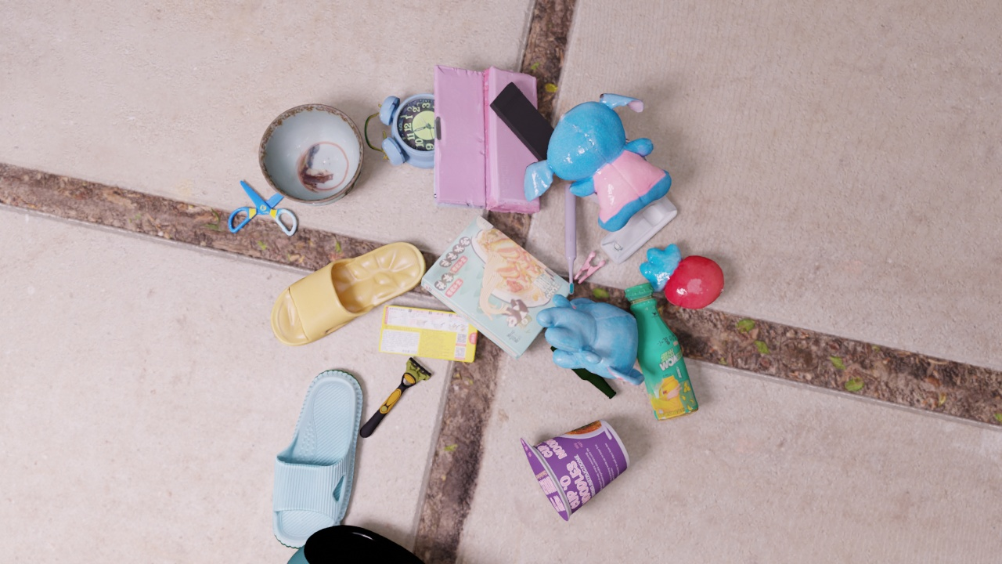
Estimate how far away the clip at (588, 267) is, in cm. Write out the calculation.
Edges: (597, 254), (575, 283)
True size parallel to the image plane ≈ 5.9 cm
Size in the image = √((597 − 575)² + (283 − 254)²) = 36 px
Focal length ≈ 720 px
Depth = focal length × true size ÷ size in the image = 720 × 5.9 ÷ 36 = 118.0 cm
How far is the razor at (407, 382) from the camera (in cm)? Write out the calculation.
Edges: (425, 367), (359, 433)
True size parallel to the image plane ≈ 14.6 cm
Size in the image = √((425 − 359)² + (433 − 367)²) = 93 px
Depth = focal length × true size ÷ size in the image = 720 × 14.6 ÷ 93 = 113.0 cm
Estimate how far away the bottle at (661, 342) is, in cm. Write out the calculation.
Edges: (638, 284), (678, 416)
True size parallel to the image plane ≈ 21.4 cm
Size in the image = √((678 − 638)² + (416 − 284)²) = 138 px
Depth = focal length × true size ÷ size in the image = 720 × 21.4 ÷ 138 = 111.7 cm
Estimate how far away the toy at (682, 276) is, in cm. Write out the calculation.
Edges: (642, 262), (719, 295)
True size parallel to the image plane ≈ 13.2 cm
Size in the image = √((719 − 642)² + (295 − 262)²) = 84 px
Depth = focal length × true size ÷ size in the image = 720 × 13.2 ÷ 84 = 113.1 cm
